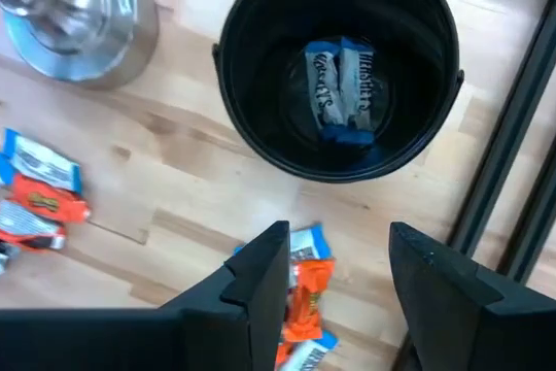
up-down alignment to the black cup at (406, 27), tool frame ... 8 centimeters up.
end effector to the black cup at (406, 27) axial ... 19 centimeters.
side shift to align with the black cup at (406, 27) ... 6 centimeters right.
